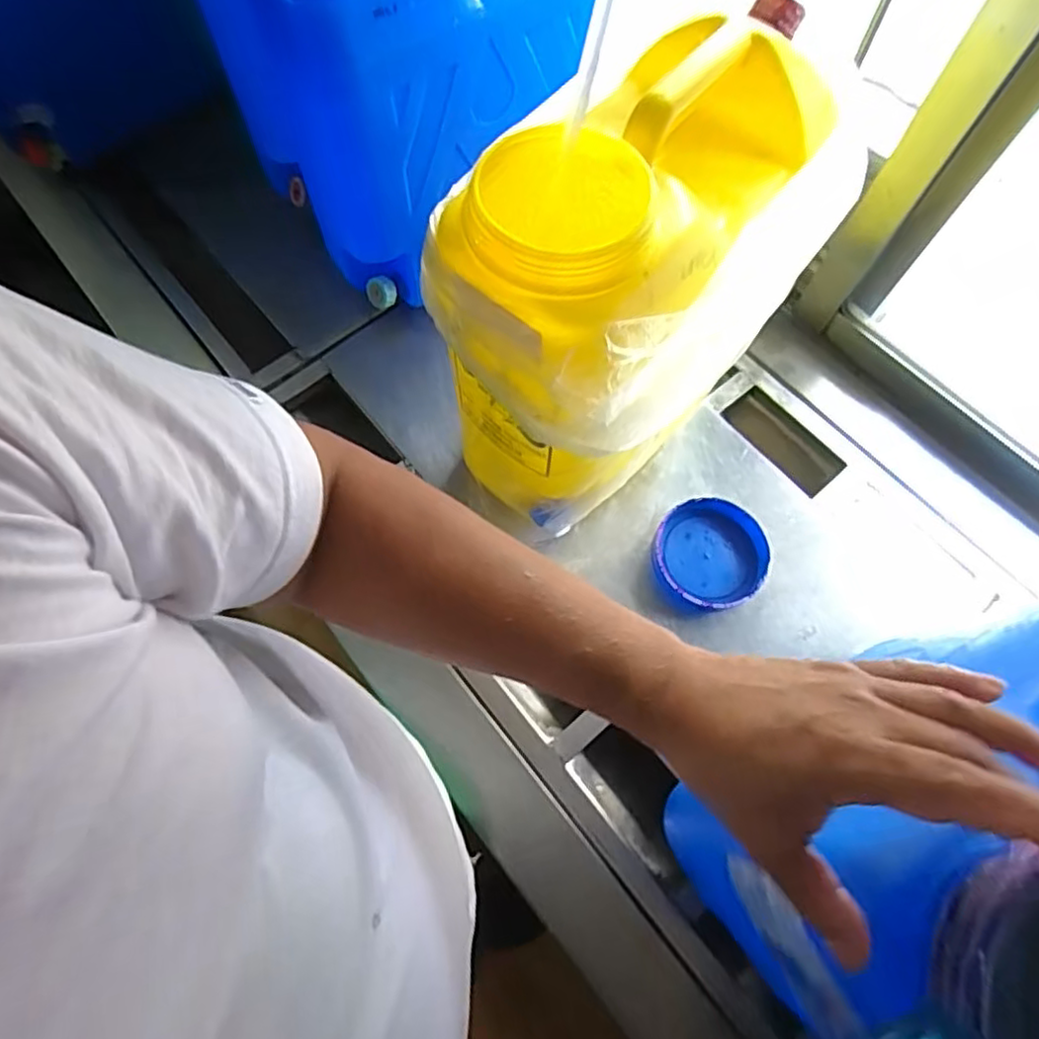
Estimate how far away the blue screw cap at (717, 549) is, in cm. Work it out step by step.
Opposite edges: (650, 556), (770, 556)
Physical size ≈ 13.6 cm
Apparent size = 770 − 650 = 120 px
Focal length ≈ 670 px
Distance = focal length × physical size ÷ apparent size = 670 × 13.6 ÷ 120 = 75.9 cm
